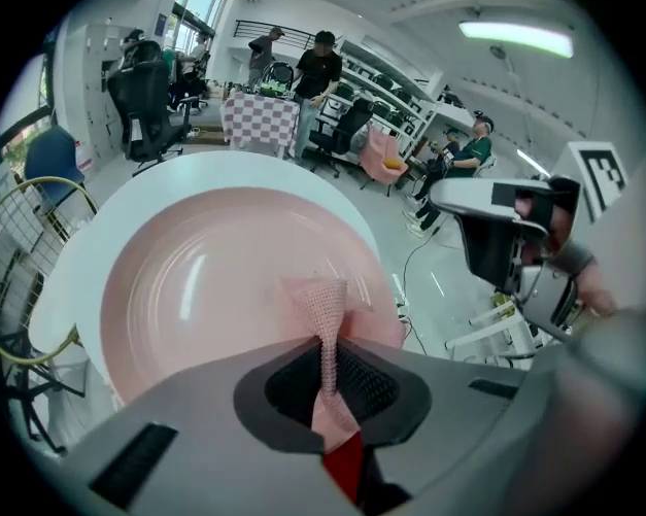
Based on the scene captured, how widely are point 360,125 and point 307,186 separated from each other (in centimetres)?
193.1

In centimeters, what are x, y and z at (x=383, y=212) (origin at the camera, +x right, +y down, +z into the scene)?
(79.4, -59.6, 191.8)

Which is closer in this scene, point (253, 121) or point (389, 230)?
point (253, 121)

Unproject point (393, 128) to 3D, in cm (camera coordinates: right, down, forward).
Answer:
(108.4, -203.3, 189.3)

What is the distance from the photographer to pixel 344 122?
1.639 metres

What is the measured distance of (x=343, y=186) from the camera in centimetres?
189.2

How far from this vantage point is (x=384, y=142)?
190.6 cm

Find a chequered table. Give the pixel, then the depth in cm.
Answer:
[265, 121], 107.5 cm

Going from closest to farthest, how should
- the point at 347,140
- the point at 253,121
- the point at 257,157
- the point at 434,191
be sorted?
the point at 434,191 < the point at 257,157 < the point at 253,121 < the point at 347,140

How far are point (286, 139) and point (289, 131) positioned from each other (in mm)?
81

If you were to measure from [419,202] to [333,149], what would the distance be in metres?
1.991

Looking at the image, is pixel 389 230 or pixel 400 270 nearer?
pixel 400 270

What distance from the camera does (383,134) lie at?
1886mm

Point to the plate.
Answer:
(199, 293)

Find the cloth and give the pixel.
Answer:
(321, 301)

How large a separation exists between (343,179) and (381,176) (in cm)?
52.3

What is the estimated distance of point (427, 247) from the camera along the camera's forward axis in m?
1.908

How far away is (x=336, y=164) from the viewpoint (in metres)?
2.244

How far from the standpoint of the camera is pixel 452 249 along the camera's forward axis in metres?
2.217

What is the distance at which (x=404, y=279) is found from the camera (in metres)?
1.419
